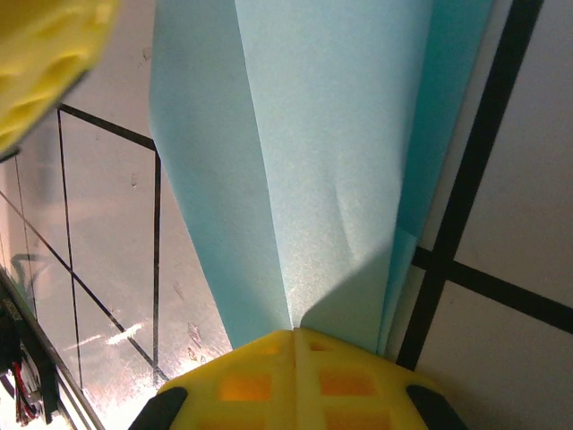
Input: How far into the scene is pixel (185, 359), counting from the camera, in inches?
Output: 5.5 in
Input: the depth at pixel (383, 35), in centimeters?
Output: 6.1 cm
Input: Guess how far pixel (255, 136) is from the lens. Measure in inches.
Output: 3.4 in
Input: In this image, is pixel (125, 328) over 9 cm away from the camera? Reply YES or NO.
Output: YES
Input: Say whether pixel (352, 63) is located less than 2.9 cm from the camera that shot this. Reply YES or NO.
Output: NO
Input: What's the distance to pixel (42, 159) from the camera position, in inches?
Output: 8.5 in
